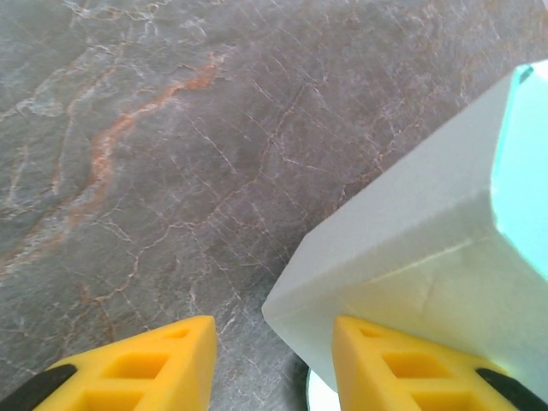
Estimate the camera's range to point <186, 396>.
1: 4.2 centimetres 2: 6.5 centimetres
2
Estimate the camera's range to point <532, 74>.
1: 7.1 centimetres 2: 12.9 centimetres
1
Estimate the camera's range to the paper box seen at <411, 257>.
1: 9.7 centimetres 2: 4.5 centimetres 3: 6.6 centimetres
3
Estimate the camera's range to point <371, 252>.
1: 4.4 centimetres 2: 7.6 centimetres
2
Estimate the camera's range to point <435, 330>.
1: 3.9 centimetres 2: 2.1 centimetres 3: 7.2 centimetres
3
Estimate the camera's range to point <291, 217>.
1: 33.6 centimetres 2: 133.2 centimetres 3: 16.9 centimetres 4: 66.9 centimetres
3
